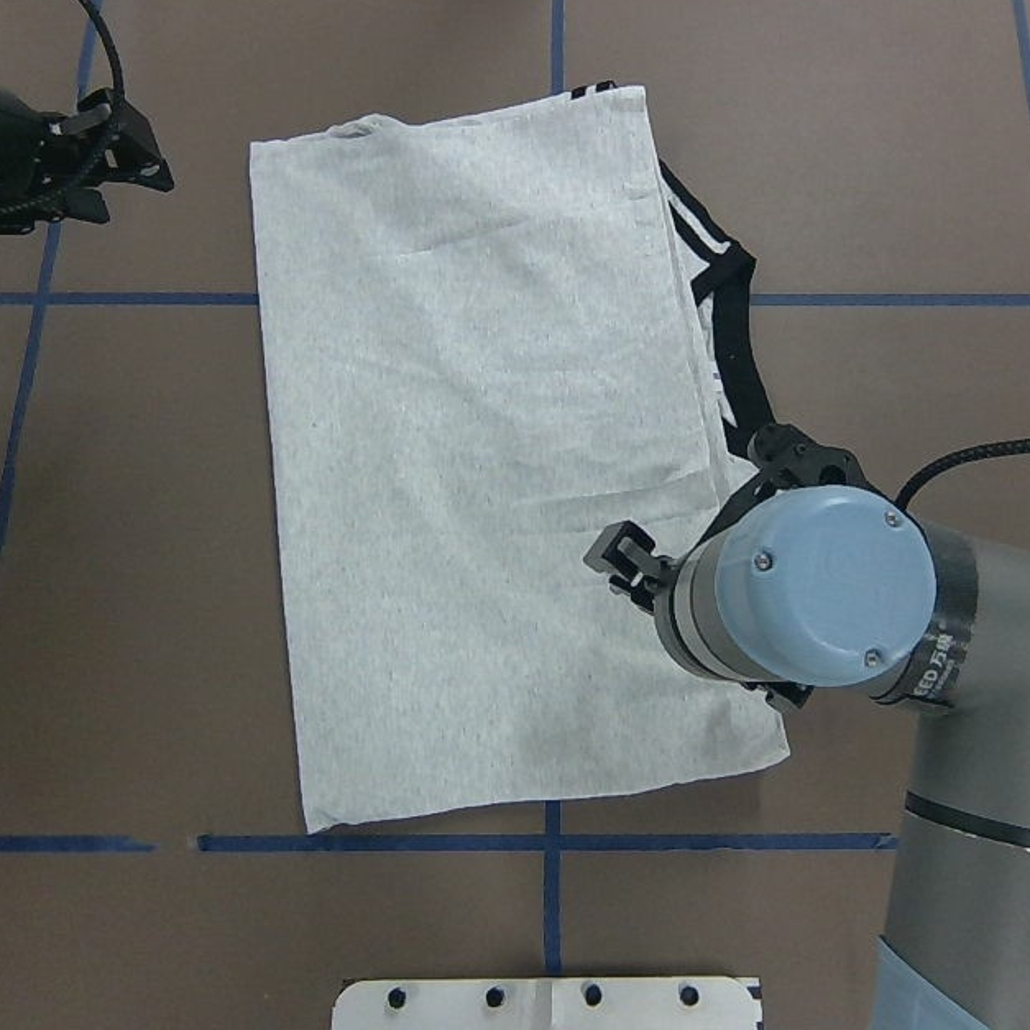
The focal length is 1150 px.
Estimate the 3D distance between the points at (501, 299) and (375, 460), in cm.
16.0
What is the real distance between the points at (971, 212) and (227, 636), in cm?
66.1
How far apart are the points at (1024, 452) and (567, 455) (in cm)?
34.1
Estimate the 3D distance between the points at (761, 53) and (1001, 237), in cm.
25.5
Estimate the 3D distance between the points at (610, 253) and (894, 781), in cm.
44.0
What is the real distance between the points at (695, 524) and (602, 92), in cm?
36.3
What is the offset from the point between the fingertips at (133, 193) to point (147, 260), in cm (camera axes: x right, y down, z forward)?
-5.3, 1.9, 16.1
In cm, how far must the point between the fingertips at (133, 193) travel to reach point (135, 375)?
17.5
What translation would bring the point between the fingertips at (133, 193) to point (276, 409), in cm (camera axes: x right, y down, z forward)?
6.3, 13.8, 11.0
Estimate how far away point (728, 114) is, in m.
0.97
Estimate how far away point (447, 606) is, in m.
0.81
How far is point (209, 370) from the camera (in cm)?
87.5
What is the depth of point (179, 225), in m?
0.92
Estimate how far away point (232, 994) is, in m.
0.72
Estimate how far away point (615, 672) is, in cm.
78.6
